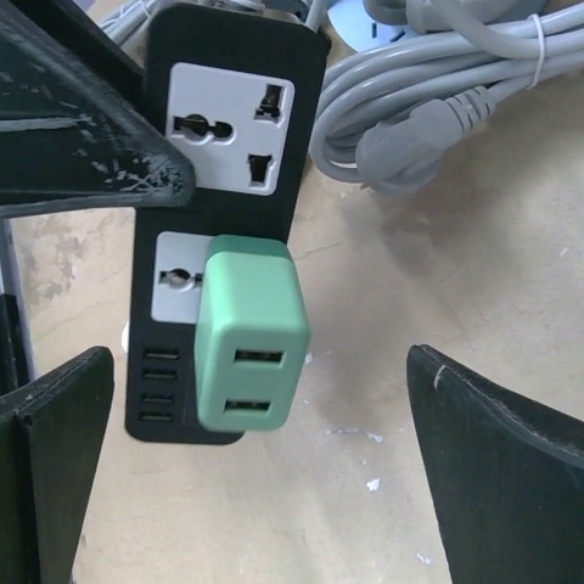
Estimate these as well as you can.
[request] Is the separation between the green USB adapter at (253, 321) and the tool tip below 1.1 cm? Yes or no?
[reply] no
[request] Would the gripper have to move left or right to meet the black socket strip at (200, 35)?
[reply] left
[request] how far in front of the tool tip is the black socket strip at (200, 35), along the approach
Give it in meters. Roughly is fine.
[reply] 0.05 m
